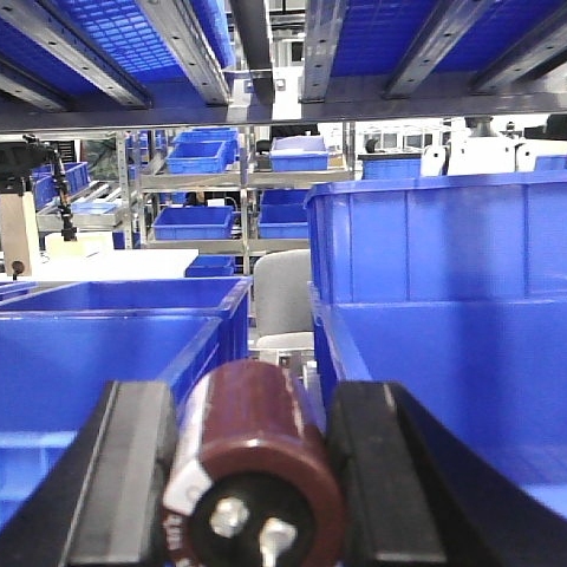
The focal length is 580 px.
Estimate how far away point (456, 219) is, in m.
0.646
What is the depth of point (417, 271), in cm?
65.2
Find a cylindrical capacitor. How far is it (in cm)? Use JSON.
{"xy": [252, 496], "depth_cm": 9.3}
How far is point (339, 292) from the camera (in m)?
0.667
